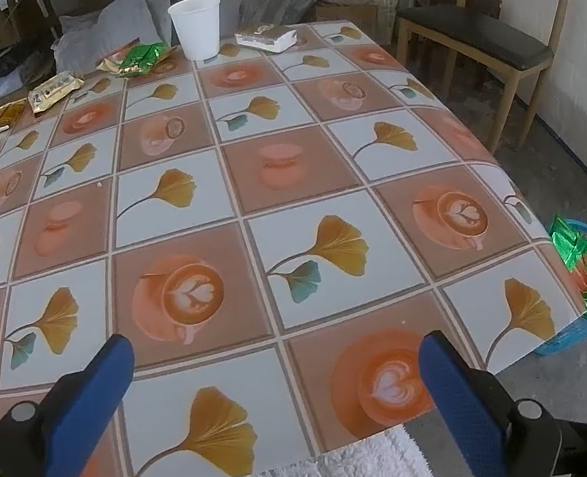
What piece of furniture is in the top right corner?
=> It's a wooden chair with a dark seat.
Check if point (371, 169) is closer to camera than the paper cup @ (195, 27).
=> Yes.
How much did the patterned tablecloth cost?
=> Can't tell from the photo.
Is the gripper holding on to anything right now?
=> No, its fingers are open with nothing between them being held.
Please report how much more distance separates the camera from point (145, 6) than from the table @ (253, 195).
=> ~0.885m.
